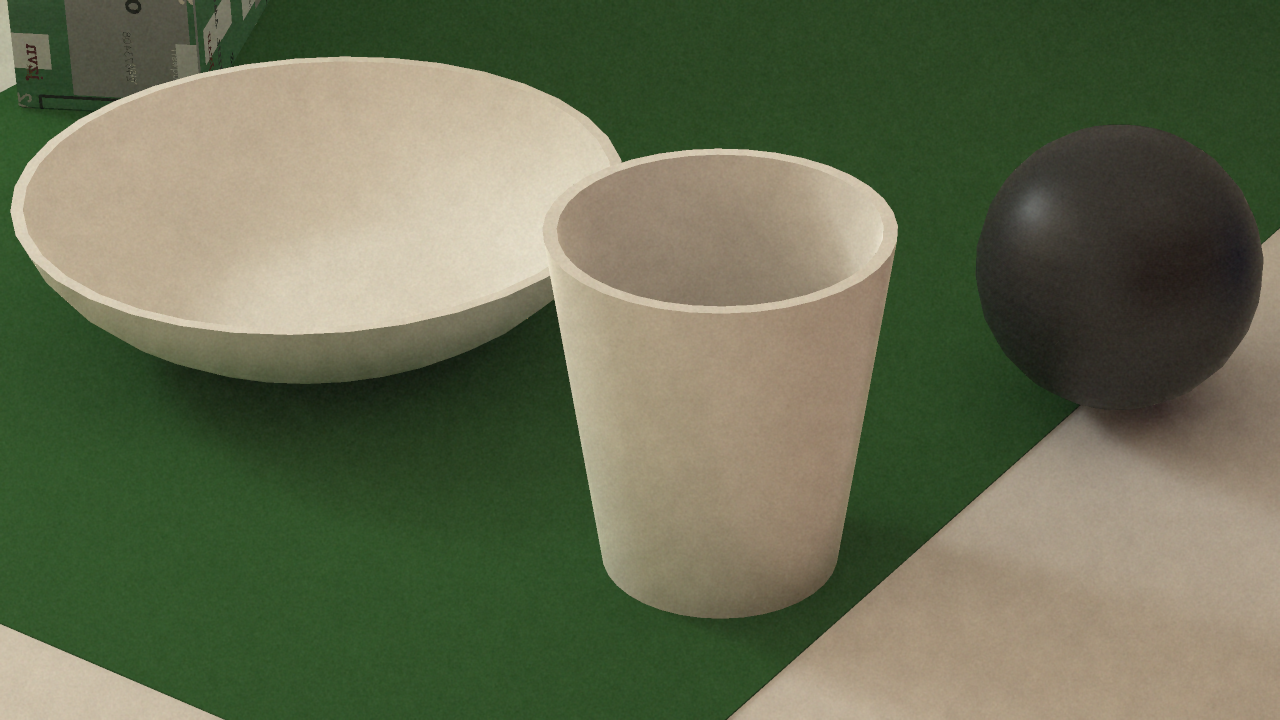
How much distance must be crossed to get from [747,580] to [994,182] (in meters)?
0.219

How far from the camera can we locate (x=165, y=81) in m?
0.956

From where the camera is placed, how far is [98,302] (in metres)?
0.798

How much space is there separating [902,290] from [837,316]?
6.62 inches

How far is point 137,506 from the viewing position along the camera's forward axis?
78.5 centimetres

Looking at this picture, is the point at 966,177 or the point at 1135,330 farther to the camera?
the point at 966,177

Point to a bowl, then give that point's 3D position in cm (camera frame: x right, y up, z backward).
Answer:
(308,214), at (-8.6, 3.8, -89.9)

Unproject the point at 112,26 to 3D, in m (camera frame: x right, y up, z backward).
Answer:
(-0.145, 0.092, -0.950)

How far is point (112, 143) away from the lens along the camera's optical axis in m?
0.886

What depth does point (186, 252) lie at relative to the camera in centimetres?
88.1

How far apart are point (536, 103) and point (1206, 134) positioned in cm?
19.0

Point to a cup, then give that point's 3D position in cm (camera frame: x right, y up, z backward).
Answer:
[720,389], at (1.6, -0.6, -70.5)

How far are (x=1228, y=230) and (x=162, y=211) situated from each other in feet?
0.906

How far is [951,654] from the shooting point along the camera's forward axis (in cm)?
73.1

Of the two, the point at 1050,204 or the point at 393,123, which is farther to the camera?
the point at 393,123

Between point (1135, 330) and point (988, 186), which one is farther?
point (988, 186)

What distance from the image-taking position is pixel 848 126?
95.2 centimetres

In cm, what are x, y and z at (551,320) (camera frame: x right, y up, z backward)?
(-2.2, 1.0, -85.8)

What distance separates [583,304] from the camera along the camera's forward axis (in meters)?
0.708
